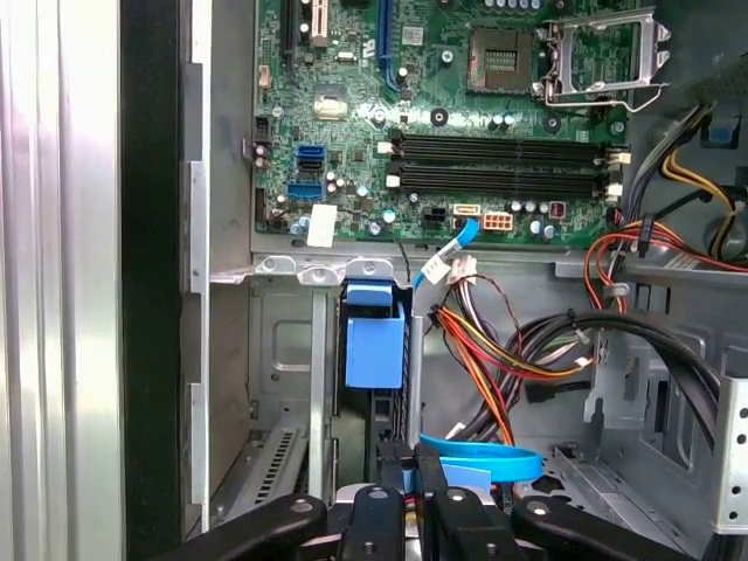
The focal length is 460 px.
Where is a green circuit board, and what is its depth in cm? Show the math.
Pixel: (329, 96)
Edge pixels: (255, 114), (625, 124)
Size in pixels = √((625 − 255)² + (124 − 114)²) = 370 px
True size ≈ 24.0 cm
Depth = focal length × true size / size in pixels = 460 × 24.0 / 370 = 29.8 cm
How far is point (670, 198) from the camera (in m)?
0.315
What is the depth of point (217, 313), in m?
0.250
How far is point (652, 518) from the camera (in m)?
0.252
